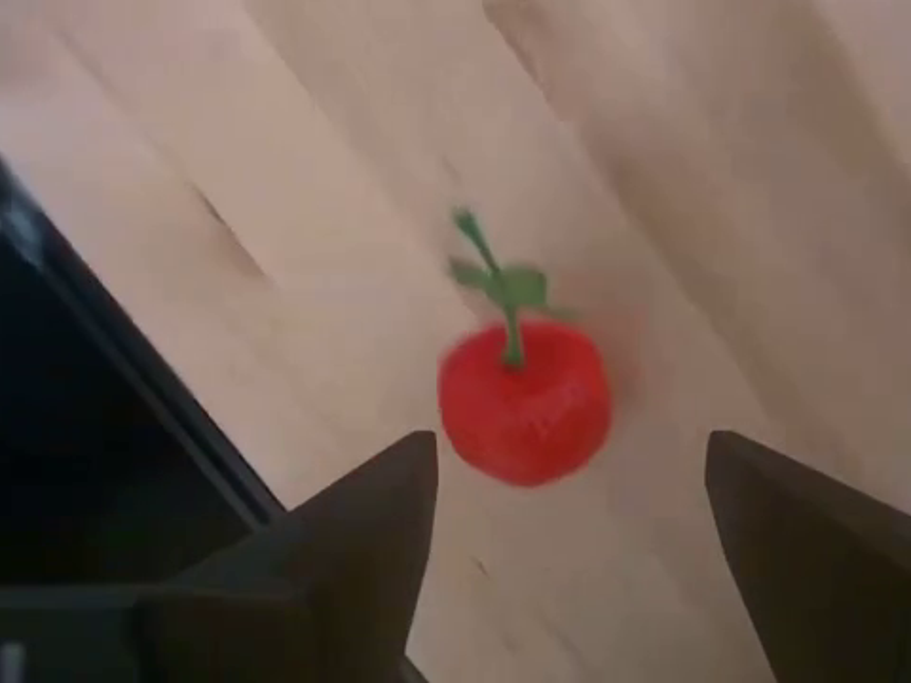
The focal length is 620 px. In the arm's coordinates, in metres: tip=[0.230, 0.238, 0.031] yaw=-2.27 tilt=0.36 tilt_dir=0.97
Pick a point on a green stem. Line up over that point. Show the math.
Green stem: at (513, 338)
Where the gripper would land: (639, 342)
Offset right in the picture ≈ -0.023 m
Offset up in the picture ≈ 0.009 m
Picture right, in the arm's axes = (cos(yaw), sin(yaw)) = (cos(-2.27), sin(-2.27)) = (-0.644, -0.765)
Picture up, in the arm's axes = (-sin(yaw), cos(yaw)) = (0.765, -0.644)
Move = offset right × picture right + offset up × picture up = -0.023 × (-0.644, -0.765) + 0.009 × (0.765, -0.644) = (0.022, 0.012) m
Goal = tip + move = (0.230, 0.238) + (0.022, 0.012) = (0.252, 0.250) m
Distance to move = √(0.022² + 0.012²) = 0.025 m
Lined up already (within 0.02 m)? 0.025 ≥ 0.02, so no
